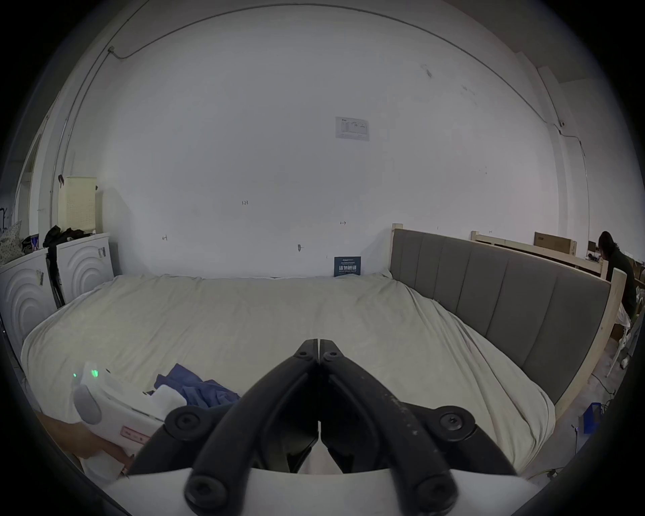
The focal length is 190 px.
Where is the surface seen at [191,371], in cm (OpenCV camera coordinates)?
(-33.2, 28.6, 35.2)

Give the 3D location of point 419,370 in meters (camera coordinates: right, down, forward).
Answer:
(0.243, 0.279, 0.386)

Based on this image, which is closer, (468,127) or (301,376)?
(301,376)

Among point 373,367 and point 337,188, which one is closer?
point 373,367

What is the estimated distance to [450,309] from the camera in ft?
1.91

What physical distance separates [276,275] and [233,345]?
0.73 metres

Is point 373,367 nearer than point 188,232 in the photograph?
Yes

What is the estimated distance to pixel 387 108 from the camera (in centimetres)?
103.6

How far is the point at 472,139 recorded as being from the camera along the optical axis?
1129 mm

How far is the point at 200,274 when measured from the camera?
113.4 centimetres

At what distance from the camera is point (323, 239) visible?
1.19 metres

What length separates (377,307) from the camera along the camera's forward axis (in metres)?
0.73

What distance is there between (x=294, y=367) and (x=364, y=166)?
1.25m

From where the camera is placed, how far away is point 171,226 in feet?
3.42

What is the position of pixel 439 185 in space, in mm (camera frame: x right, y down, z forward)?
(874, -545, 1194)

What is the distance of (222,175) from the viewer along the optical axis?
1.03 metres

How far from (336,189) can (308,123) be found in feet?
1.57

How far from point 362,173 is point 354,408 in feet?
4.11

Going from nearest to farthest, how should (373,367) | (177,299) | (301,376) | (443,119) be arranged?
(301,376), (373,367), (177,299), (443,119)

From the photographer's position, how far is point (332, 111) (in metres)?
1.01

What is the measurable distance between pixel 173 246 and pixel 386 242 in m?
1.48

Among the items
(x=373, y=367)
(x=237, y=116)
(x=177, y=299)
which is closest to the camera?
(x=373, y=367)

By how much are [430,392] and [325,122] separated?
4.580 feet
